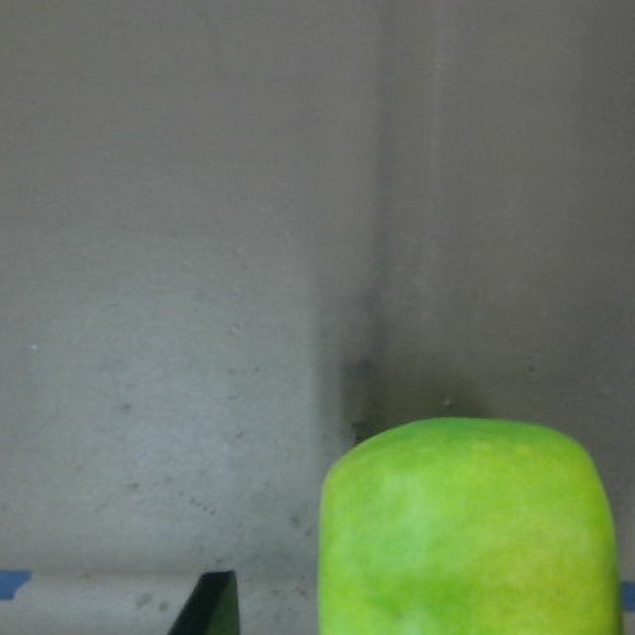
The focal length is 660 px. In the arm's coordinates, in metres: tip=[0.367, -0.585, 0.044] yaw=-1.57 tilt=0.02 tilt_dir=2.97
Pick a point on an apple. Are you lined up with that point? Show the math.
Apple: pixel (470, 559)
Where the gripper would land: (436, 588)
Error right in the image ≈ 0.006 m
Error up in the image ≈ 0.018 m
Image right, in the arm's axes = (cos(yaw), sin(yaw)) = (cos(-1.57), sin(-1.57)) = (0.001, -1.000)
Image up, in the arm's axes = (-sin(yaw), cos(yaw)) = (1.000, 0.001)
Move = error right × image right + error up × image up = 0.006 × (0.001, -1.000) + 0.018 × (1.000, 0.001) = (0.018, -0.006) m
Target = tip + move = (0.367, -0.585) + (0.018, -0.006) = (0.385, -0.591) m
Distance to move = √(0.018² + (-0.006)²) = 0.019 m
Lined up (within 0.02 m)? 0.019 < 0.02, so yes
